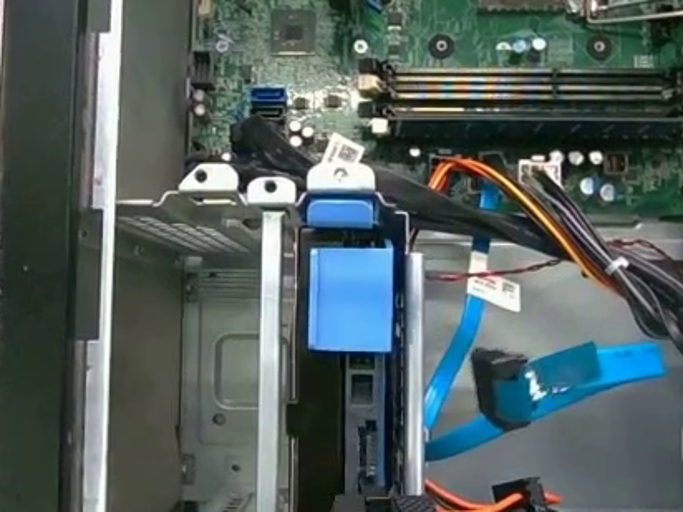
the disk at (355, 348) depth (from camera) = 17 cm
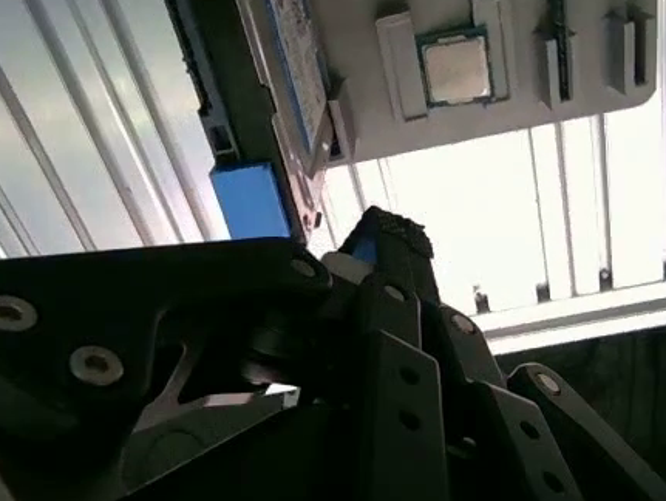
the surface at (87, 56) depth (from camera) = 35 cm
